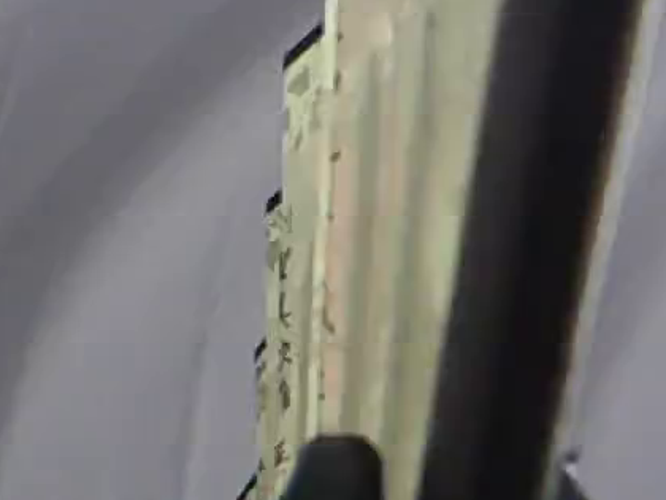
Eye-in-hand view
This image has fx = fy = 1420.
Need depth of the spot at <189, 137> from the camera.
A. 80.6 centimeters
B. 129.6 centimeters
B. 129.6 centimeters
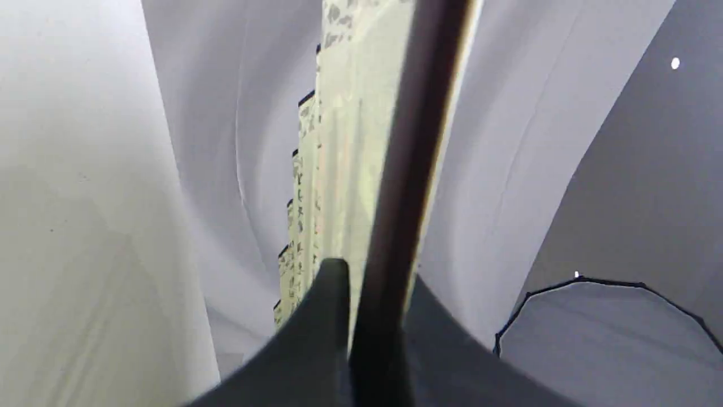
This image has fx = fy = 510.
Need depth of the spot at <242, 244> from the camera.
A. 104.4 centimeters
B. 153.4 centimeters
B. 153.4 centimeters
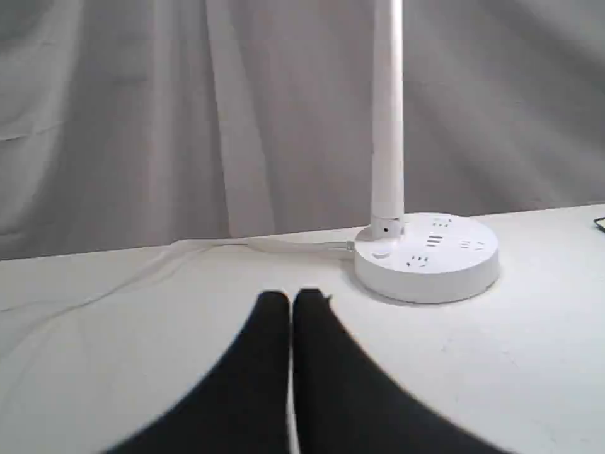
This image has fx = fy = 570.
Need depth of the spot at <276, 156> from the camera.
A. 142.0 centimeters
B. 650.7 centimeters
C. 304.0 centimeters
A. 142.0 centimeters
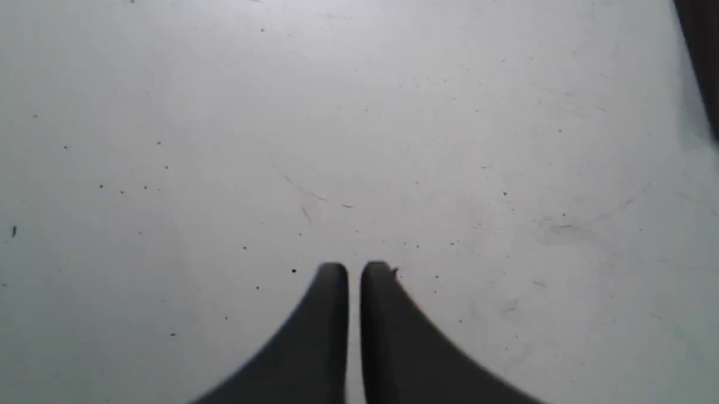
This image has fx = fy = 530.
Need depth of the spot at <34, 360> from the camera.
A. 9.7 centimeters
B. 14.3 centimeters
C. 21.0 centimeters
C. 21.0 centimeters
